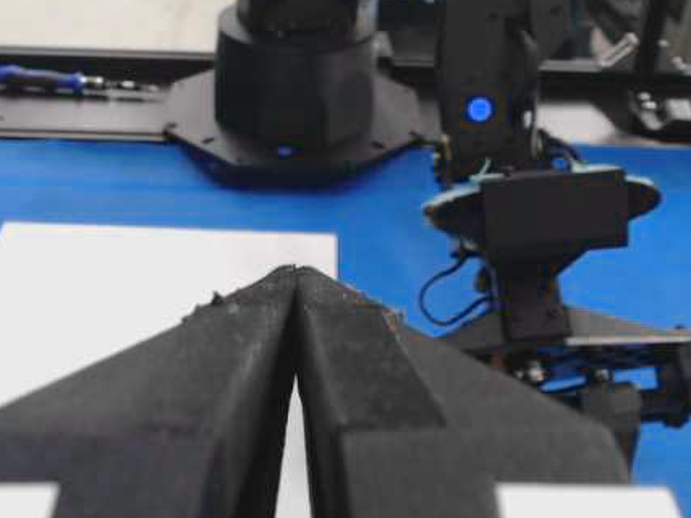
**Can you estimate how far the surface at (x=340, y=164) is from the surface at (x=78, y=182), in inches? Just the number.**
7.5

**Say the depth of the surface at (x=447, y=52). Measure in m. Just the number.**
0.553

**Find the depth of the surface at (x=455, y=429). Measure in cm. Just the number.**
8.4

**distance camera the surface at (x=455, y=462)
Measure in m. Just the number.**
0.078

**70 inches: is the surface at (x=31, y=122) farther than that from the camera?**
no

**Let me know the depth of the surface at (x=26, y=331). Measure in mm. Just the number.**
582

